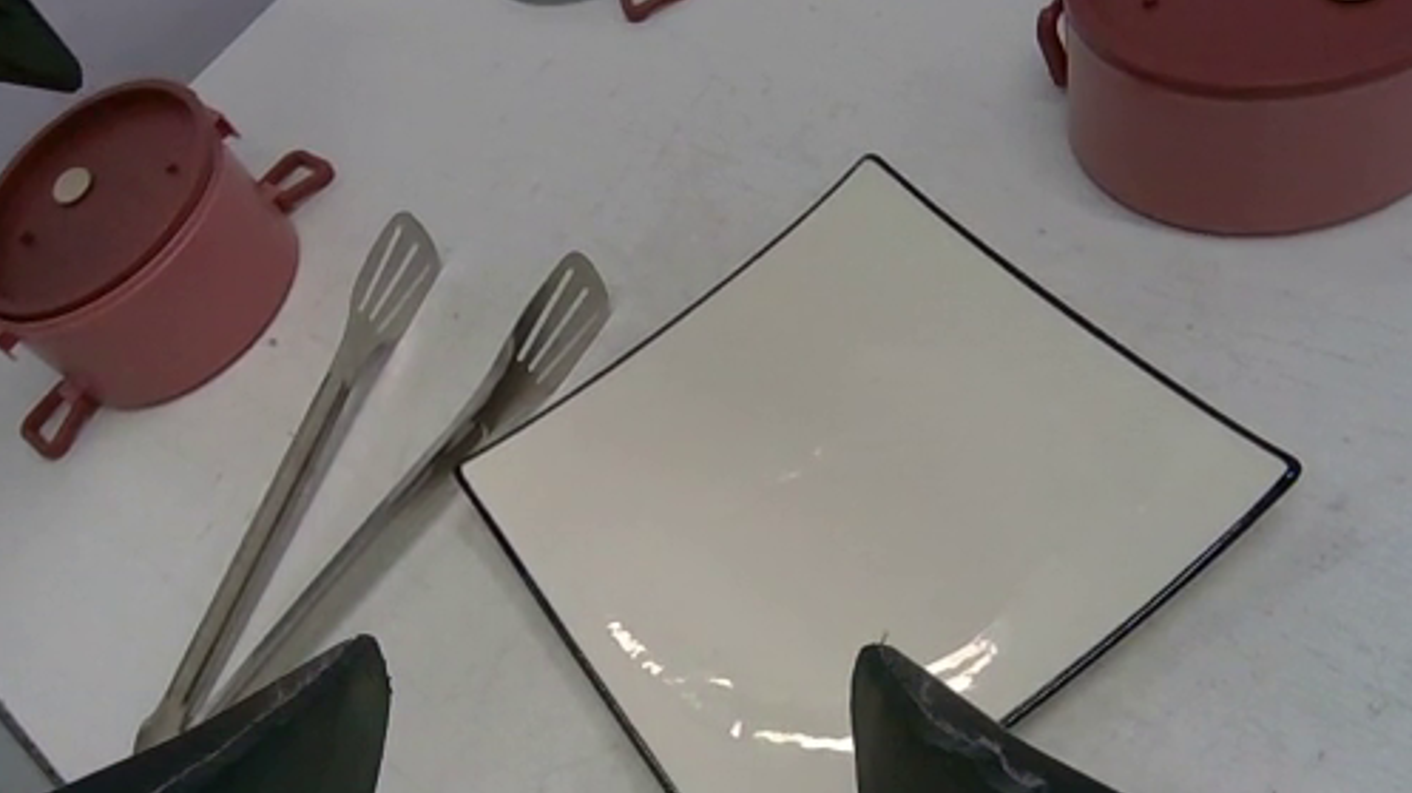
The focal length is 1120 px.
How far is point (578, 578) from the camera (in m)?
0.408
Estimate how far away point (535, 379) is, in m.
0.472
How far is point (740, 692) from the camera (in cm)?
36.7
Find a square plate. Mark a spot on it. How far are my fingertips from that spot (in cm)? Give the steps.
Where the fingertips would meet: at (615, 672), depth ≈ 14.9 cm
Square plate: at (890, 461), depth ≈ 39.2 cm
Ahead = object depth − fingertip depth = 39.2 − 14.9 = 24.3 cm
Right of the fingertips ≈ 8.7 cm
Down from the fingertips ≈ -4.7 cm
Distance = √(ahead² + right² + down²) = √(24.3² + 8.7² + (-4.7)²) = 26.2 cm
